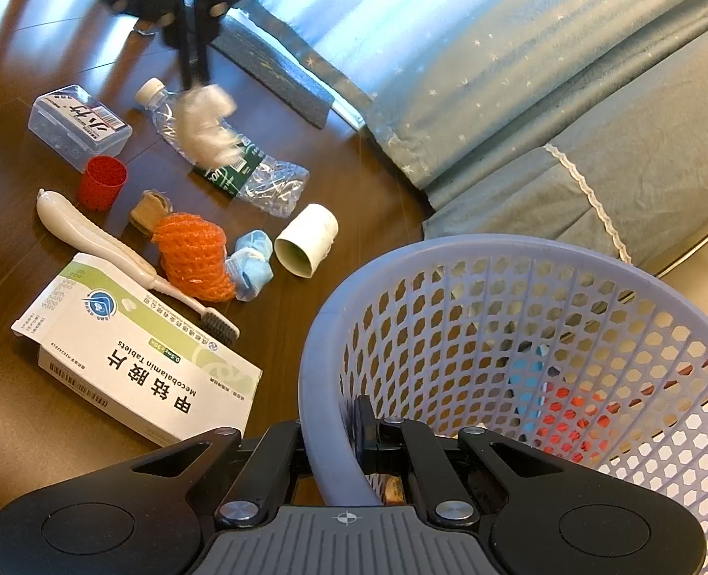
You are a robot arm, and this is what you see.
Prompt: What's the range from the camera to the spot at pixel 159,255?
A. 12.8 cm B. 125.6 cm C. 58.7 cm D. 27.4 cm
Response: D

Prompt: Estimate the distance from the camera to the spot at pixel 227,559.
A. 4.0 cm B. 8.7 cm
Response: A

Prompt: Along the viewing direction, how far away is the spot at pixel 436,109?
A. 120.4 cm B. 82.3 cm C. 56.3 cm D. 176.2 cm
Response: B

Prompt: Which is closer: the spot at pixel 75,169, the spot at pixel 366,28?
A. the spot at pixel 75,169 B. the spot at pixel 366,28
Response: A

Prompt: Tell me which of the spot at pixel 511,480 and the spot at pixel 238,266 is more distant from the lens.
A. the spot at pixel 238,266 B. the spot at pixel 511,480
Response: A

